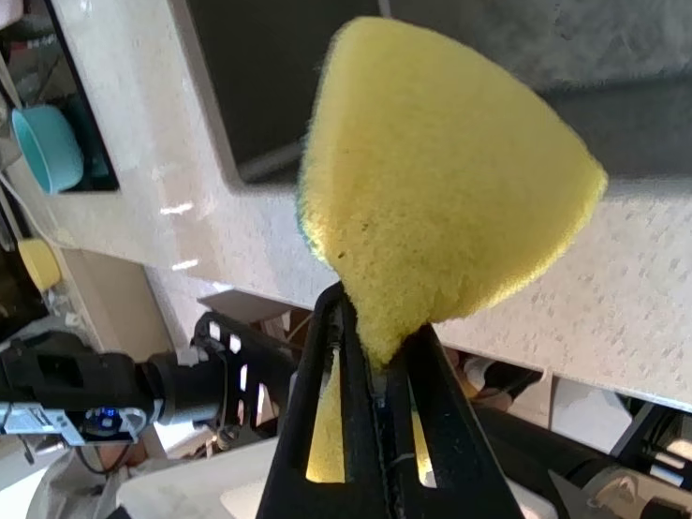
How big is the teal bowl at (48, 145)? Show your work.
Real size ≈ 11.2 cm
Endpoints: (32, 107), (67, 188)
Size in pixels = √((67 − 32)² + (188 − 107)²) = 88 px
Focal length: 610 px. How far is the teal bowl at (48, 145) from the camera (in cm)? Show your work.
Distance = focal length × real size / size in pixels = 610 × 11.2 / 88 = 77.6 cm
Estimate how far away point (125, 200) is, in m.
0.79
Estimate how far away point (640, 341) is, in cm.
27.9
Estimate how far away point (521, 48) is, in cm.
47.0
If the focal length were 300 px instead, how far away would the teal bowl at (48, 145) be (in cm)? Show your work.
Distance = focal length × real size / size in pixels = 300 × 11.2 / 88 = 38.2 cm
